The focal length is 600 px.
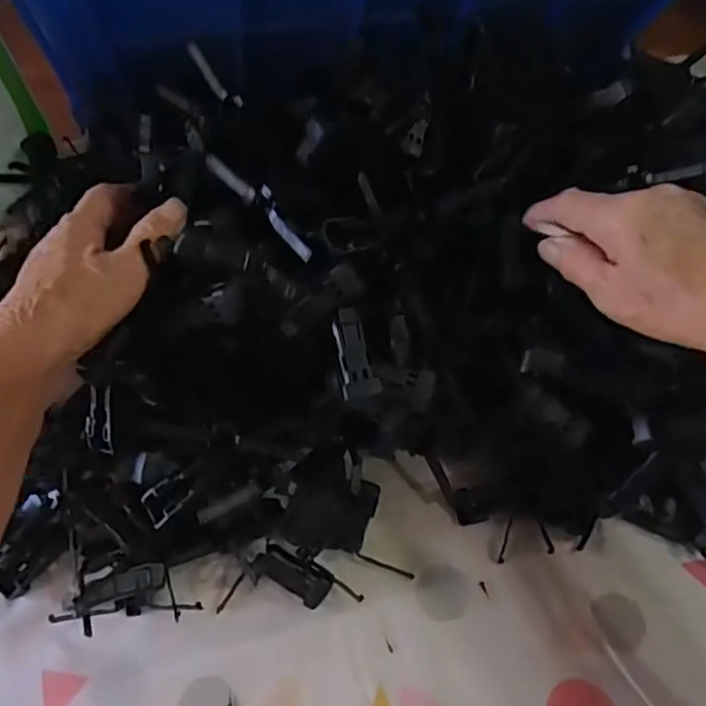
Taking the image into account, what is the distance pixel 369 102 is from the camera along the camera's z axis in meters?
0.374

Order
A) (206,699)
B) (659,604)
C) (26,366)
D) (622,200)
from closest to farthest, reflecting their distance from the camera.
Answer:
(26,366) < (622,200) < (206,699) < (659,604)

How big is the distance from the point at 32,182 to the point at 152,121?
0.584ft

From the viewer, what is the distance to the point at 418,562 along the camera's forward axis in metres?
0.370

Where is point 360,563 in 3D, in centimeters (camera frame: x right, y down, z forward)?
(0.5, 13.0, 36.8)

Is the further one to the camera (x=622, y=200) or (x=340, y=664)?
(x=340, y=664)

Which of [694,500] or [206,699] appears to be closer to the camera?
[206,699]

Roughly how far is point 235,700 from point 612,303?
0.289 m

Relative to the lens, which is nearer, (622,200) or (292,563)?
(622,200)

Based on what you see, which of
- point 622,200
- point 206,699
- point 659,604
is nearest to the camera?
point 622,200

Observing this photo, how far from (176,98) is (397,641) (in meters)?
0.351

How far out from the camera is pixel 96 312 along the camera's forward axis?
0.287 m

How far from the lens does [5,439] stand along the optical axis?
0.250 meters

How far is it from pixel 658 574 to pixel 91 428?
1.165 ft

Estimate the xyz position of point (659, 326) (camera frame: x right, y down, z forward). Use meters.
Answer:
(0.145, -0.013, 0.282)

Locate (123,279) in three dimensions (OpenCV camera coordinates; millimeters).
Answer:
(-115, -37, 300)

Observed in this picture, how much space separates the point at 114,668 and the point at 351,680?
0.433 feet

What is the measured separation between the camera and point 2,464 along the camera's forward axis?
25.0 cm

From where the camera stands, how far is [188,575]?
360mm

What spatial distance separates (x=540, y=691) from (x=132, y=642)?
232 millimetres

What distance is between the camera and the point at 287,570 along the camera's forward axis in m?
0.345

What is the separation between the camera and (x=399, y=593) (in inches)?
14.17

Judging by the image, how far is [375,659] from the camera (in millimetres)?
341
